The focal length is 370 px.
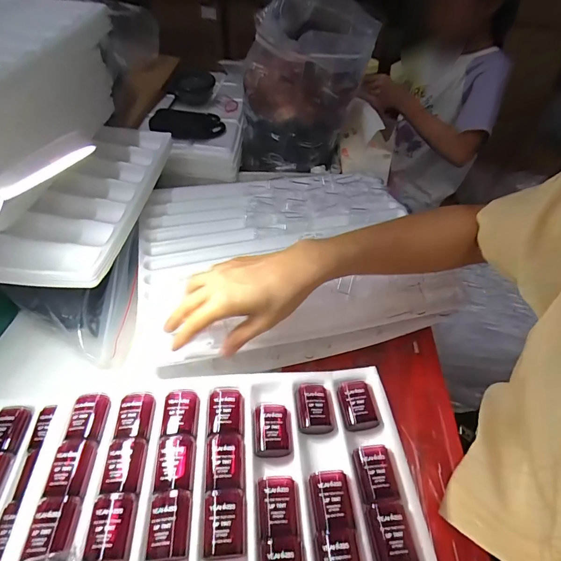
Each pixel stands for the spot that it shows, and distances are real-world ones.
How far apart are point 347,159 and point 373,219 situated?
0.612 feet

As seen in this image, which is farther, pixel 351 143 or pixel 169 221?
pixel 351 143

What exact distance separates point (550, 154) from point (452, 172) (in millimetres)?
590

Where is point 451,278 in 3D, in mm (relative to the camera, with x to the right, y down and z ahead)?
(207, -2, 446)

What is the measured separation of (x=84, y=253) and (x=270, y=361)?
0.780ft

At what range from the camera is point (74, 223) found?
43.1cm

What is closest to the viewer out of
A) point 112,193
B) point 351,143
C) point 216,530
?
point 216,530

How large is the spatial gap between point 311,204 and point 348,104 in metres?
0.21

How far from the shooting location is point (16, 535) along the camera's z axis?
0.27m

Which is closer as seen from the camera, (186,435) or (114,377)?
(186,435)

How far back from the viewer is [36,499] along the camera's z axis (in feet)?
0.92

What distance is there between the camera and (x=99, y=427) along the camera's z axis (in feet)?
1.07

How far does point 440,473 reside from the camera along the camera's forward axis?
36.7 cm

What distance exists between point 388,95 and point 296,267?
0.74 metres

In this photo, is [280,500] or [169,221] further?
[169,221]

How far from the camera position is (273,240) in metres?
0.51

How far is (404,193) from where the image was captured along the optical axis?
1.11 meters

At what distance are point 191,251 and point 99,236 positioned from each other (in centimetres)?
11.2

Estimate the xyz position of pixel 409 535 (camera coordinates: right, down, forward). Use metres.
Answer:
(0.096, 0.190, 0.275)

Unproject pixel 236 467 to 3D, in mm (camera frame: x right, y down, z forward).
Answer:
(-36, 153, 301)

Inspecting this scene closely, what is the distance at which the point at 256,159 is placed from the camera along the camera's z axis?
69.6 cm

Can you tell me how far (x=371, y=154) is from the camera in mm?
674

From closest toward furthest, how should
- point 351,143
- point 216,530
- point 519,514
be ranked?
point 216,530 → point 519,514 → point 351,143
